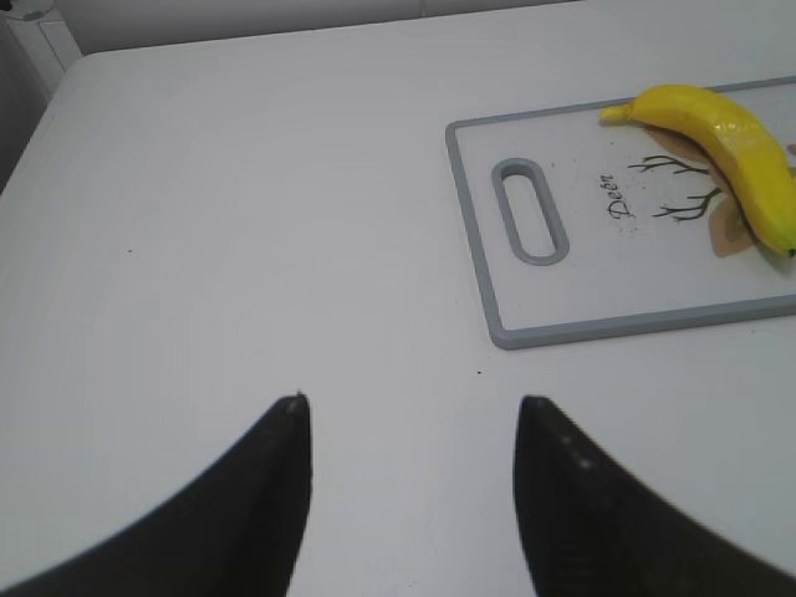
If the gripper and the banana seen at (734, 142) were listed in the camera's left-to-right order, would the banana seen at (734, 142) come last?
yes
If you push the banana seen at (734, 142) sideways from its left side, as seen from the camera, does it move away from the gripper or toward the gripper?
away from the gripper
